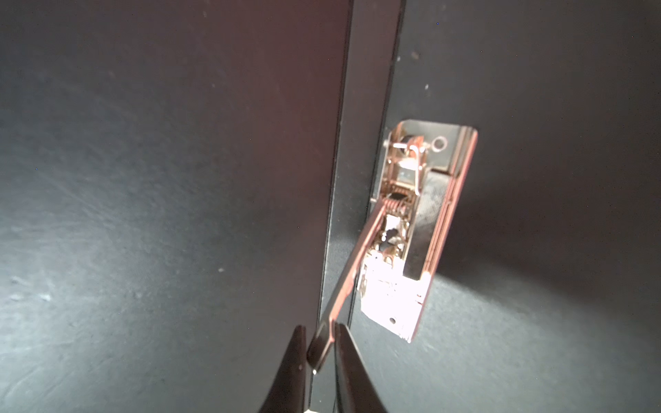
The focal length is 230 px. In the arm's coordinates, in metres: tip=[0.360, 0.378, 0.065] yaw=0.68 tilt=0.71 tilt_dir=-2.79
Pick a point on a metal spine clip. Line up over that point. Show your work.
Metal spine clip: at (411, 229)
Where the gripper would land: (318, 335)
Error right in the picture: about 0.021 m
Error up in the picture: about 0.037 m
Picture right, in the arm's axes = (cos(yaw), sin(yaw)) = (cos(0.68), sin(0.68)) = (0.778, 0.629)
Picture up, in the arm's axes = (-sin(yaw), cos(yaw)) = (-0.629, 0.778)
Move = error right * picture right + error up * picture up = 0.021 * (0.778, 0.629) + 0.037 * (-0.629, 0.778) = (-0.007, 0.042) m
Goal = tip + move = (0.360, 0.378) + (-0.007, 0.042) = (0.353, 0.420) m
Distance to move = sqrt((-0.007)^2 + 0.042^2) = 0.043 m
Lined up before the move (within 0.02 m)? 0.043 >= 0.02, so no
